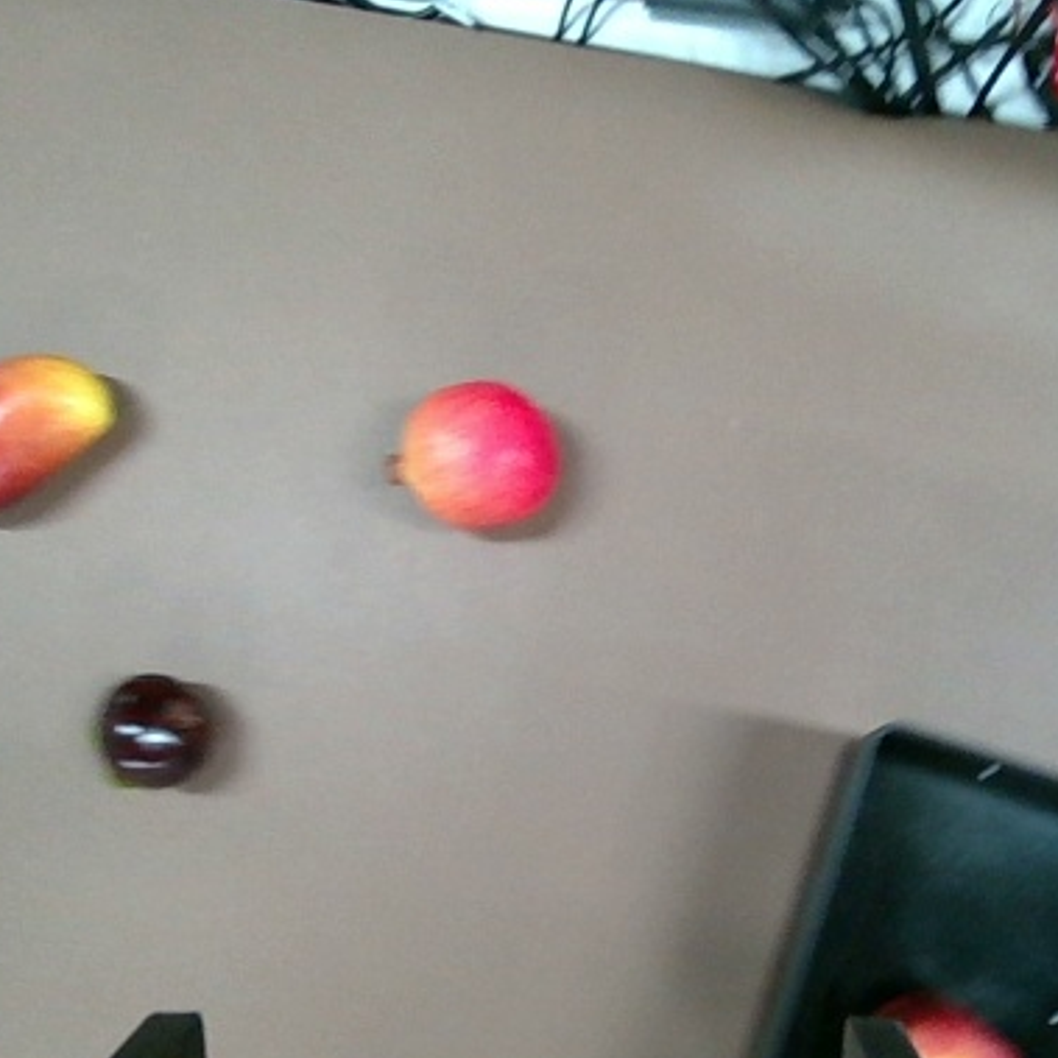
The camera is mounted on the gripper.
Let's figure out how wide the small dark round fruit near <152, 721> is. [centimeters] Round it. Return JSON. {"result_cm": 5}
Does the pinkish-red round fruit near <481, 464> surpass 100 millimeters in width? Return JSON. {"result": false}
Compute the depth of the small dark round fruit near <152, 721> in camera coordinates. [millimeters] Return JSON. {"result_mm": 554}
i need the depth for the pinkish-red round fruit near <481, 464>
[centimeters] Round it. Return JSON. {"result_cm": 52}
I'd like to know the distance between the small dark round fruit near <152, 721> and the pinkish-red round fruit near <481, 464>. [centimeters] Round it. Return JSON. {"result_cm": 22}
